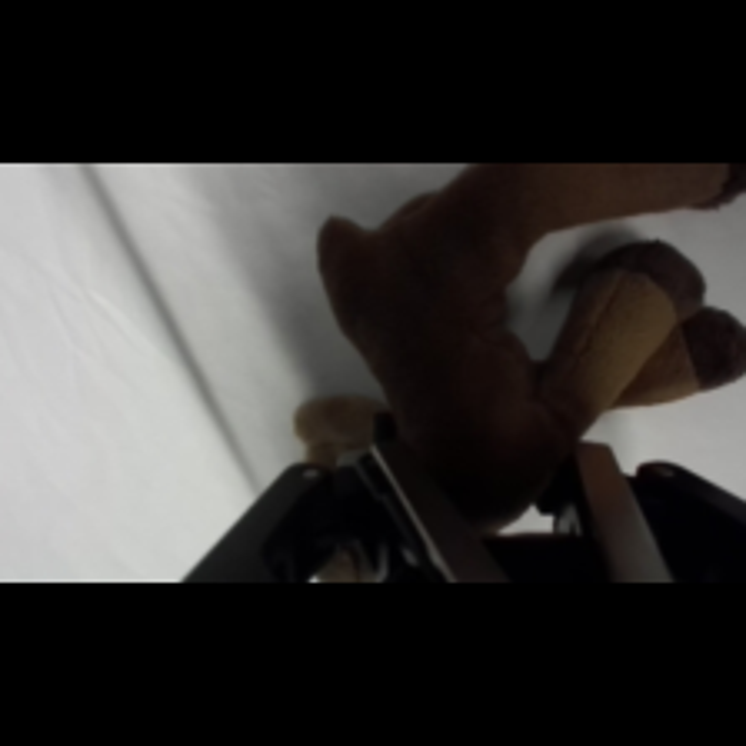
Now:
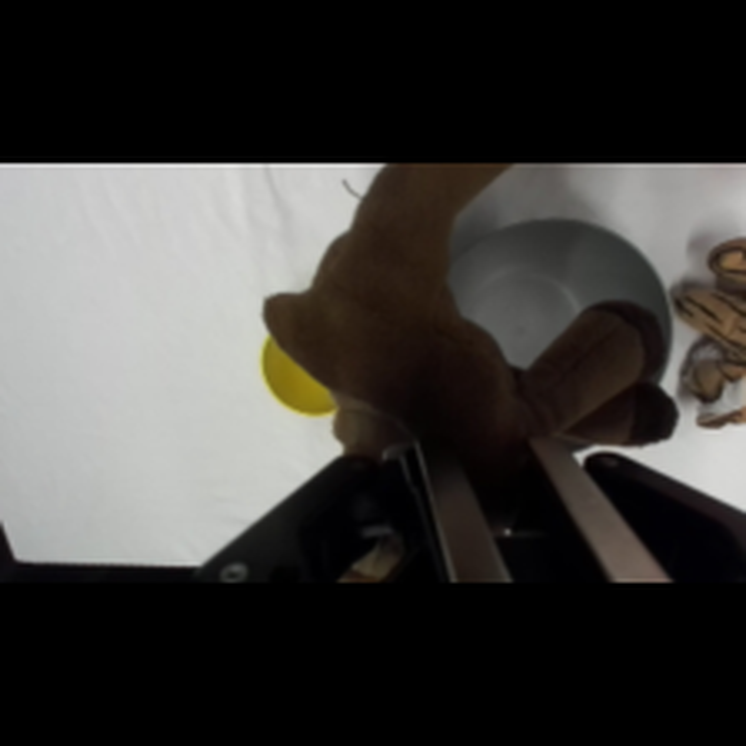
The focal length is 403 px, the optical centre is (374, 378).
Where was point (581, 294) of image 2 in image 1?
out of view
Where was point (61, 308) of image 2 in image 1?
out of view
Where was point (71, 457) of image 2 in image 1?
out of view
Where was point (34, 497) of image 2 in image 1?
out of view
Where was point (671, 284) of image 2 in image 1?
out of view
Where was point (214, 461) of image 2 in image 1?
out of view
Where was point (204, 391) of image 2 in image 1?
out of view
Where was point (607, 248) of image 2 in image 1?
out of view
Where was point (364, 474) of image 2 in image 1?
on the gripper
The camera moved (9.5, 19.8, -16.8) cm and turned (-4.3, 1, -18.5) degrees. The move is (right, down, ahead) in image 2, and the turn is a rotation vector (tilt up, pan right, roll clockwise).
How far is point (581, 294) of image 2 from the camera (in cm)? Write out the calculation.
In image 1: out of view, so can't triangulate
Estimated depth ≈ 32.9 cm
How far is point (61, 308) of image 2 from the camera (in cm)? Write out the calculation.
In image 1: out of view, so can't triangulate
Estimated depth ≈ 40.9 cm
